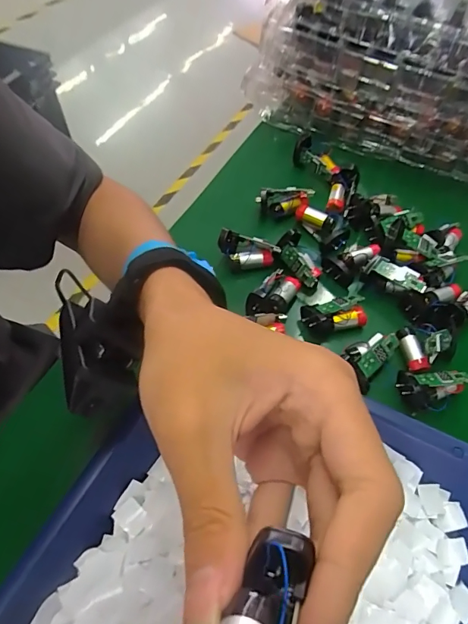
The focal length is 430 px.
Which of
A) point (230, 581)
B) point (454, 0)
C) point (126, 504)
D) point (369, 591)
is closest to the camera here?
point (230, 581)

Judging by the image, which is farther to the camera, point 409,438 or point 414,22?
point 414,22

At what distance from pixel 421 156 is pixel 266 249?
21.3 cm

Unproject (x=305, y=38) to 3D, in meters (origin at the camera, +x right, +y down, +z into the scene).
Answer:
(0.070, -0.253, 0.403)

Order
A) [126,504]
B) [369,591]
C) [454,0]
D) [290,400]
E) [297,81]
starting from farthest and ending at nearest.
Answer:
[297,81] > [454,0] > [126,504] > [369,591] > [290,400]

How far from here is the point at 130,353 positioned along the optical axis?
0.761 ft

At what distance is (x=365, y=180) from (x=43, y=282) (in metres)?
0.423

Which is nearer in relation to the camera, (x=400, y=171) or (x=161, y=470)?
(x=161, y=470)

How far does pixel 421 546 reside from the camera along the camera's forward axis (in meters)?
0.252

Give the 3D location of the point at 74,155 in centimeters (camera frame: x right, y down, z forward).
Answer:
(-11.3, -11.4, 33.5)

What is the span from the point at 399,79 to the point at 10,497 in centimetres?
48.4

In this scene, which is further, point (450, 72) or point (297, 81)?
point (297, 81)

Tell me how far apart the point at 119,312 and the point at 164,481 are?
118 millimetres

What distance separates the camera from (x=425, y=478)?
272 millimetres

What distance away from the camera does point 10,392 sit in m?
0.370

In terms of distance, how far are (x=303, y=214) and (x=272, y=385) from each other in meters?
0.285

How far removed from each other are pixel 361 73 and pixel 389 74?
0.028 metres

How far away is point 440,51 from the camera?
0.370m

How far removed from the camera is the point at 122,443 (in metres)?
0.280

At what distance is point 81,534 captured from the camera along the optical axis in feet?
0.838

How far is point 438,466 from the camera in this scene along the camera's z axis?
10.47 inches

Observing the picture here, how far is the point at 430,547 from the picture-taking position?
25.2cm

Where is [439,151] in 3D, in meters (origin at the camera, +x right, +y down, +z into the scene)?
(0.213, -0.164, 0.425)
